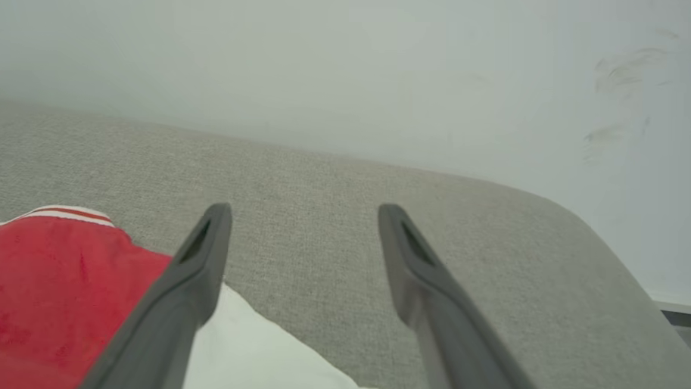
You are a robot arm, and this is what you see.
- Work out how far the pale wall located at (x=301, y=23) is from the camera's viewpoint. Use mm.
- Roughly 462 mm
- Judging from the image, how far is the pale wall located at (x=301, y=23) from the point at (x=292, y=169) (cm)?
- Roughly 22 cm
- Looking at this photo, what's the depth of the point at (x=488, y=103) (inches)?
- Roughly 21 in
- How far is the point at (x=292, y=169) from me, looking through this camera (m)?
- Roughly 0.35 m
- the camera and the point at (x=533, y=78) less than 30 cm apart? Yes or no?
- No
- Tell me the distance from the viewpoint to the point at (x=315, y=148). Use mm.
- Roughly 561 mm
